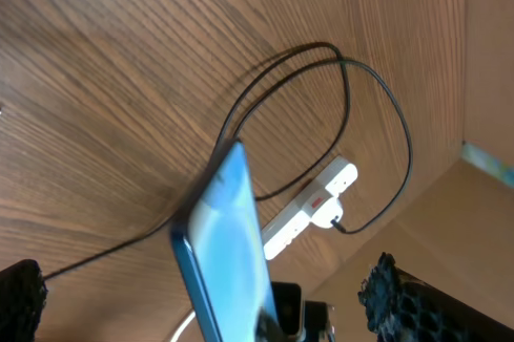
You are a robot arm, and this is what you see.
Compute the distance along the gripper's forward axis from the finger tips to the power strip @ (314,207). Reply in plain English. The power strip @ (314,207) lies ahead of the gripper tips, along the gripper axis, by 35.2 centimeters.
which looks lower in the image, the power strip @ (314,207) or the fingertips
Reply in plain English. In the image, the fingertips appear lower than the power strip @ (314,207).
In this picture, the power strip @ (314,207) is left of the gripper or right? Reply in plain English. Relative to my fingers, the power strip @ (314,207) is on my right.
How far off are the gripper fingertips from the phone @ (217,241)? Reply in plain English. The gap between the jaw tips and the phone @ (217,241) is about 3.7 centimeters.
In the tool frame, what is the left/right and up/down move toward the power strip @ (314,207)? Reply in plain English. To line the gripper up with the power strip @ (314,207) in its own frame, it should move 15.1 centimeters right and 21.3 centimeters down.
